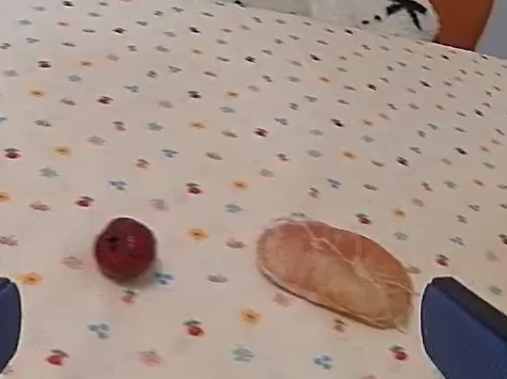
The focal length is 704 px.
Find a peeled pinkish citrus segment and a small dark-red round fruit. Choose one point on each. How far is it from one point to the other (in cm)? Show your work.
Peeled pinkish citrus segment: pixel (334, 271), depth ≈ 29.3 cm
Small dark-red round fruit: pixel (125, 247), depth ≈ 26.6 cm
Offset across the image ≈ 8.6 cm
Depth offset = 29.3 - 26.6 = 2.7 cm
Distance = √(offset across the image² + depth offset²) = √(8.6² + 2.7²) = 9.0 cm
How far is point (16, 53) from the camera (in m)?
0.397
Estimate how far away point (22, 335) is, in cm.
23.8
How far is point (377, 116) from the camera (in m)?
0.450
